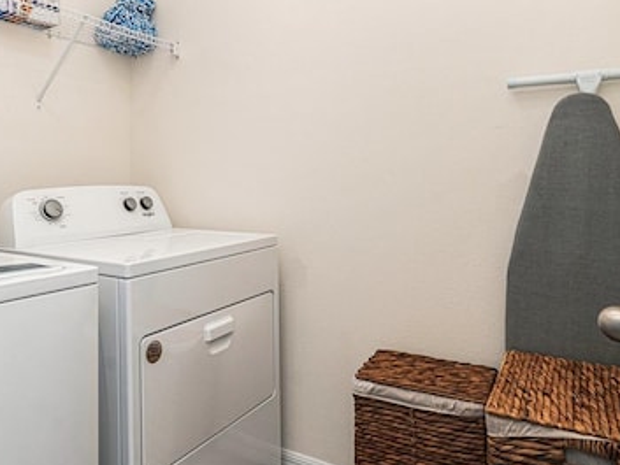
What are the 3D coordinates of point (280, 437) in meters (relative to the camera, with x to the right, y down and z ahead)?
(-0.12, 0.74, 1.99)

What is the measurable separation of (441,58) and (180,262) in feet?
3.38

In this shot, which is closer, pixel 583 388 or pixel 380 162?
pixel 583 388

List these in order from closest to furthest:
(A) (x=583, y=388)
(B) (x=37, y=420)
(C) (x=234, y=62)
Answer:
(B) (x=37, y=420) → (A) (x=583, y=388) → (C) (x=234, y=62)

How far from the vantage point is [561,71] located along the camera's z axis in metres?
1.55

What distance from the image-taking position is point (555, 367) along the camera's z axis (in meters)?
1.47

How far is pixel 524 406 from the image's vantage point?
1220 mm

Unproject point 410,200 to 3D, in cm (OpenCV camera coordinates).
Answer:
(31, -11, 176)

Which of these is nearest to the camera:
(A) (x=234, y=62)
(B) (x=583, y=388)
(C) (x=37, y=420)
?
(C) (x=37, y=420)

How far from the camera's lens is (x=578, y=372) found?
1.44m

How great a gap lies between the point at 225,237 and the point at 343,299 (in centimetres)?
46

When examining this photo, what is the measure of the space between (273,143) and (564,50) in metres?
0.95

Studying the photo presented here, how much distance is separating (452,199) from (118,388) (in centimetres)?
112

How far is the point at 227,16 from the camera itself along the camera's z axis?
199 cm

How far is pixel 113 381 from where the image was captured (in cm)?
127

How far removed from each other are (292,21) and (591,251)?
1193 millimetres

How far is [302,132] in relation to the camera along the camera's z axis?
1.89m

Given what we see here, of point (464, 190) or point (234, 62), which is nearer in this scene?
point (464, 190)

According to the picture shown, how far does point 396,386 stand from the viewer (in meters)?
1.53

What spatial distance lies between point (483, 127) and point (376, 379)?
808 millimetres

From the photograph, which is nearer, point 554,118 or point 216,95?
point 554,118

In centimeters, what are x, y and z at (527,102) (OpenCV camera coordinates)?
(62, -38, 159)

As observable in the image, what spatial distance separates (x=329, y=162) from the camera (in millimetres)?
1860
